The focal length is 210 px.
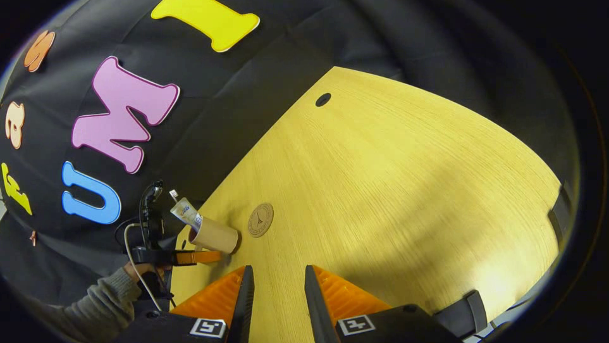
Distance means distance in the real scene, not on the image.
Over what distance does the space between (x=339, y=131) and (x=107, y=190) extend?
2.693 ft

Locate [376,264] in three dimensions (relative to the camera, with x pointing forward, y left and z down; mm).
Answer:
(206, -90, 121)

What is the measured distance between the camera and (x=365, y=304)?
0.087 metres

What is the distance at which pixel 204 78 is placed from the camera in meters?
0.457

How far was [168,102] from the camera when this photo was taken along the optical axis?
44.9 centimetres

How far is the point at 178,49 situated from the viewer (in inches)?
14.33

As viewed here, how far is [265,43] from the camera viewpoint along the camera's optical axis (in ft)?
1.500

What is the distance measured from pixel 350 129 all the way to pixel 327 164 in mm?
89

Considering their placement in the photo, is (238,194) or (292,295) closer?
(292,295)

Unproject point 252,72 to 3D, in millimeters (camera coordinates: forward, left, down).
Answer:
(504, 138, -325)

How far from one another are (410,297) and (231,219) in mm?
479

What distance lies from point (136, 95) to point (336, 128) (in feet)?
1.784

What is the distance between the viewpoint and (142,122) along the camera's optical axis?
440 mm

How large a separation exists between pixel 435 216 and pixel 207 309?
230 mm

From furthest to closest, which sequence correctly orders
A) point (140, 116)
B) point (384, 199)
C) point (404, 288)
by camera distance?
point (140, 116) > point (384, 199) > point (404, 288)

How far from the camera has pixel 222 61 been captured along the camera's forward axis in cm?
44.6

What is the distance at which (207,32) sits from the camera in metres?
0.369

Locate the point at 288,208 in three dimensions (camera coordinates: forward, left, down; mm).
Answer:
(376, 29, 79)

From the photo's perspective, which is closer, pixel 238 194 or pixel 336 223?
pixel 336 223

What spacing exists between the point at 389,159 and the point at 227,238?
1.213 feet

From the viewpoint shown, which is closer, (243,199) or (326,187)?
(326,187)

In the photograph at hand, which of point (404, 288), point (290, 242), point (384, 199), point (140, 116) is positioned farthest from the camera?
point (140, 116)

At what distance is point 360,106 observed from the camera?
0.387m
